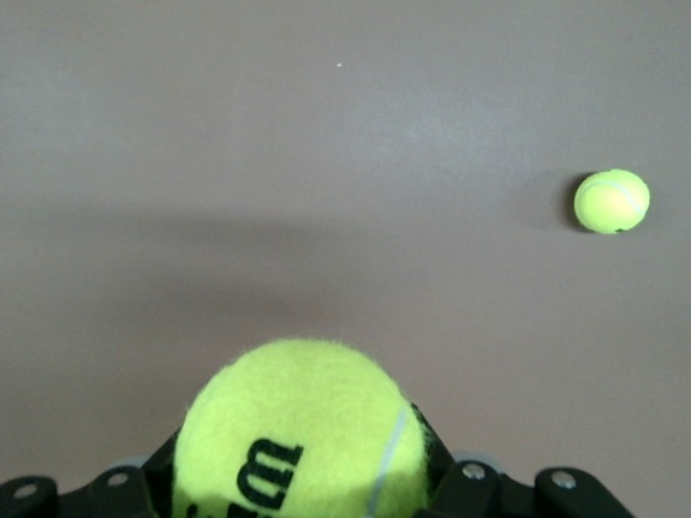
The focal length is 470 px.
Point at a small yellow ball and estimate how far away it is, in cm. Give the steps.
Position in the image: (612, 201)
Endpoints: (611, 170), (611, 233)
Size in the image = 233 - 170 = 63 px
Real size: about 6.6 cm
Distance = focal length * real size / size in the image = 470 * 6.6 / 63 = 49.2 cm
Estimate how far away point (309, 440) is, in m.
0.099
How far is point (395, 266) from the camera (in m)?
0.527
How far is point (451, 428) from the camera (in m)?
0.557
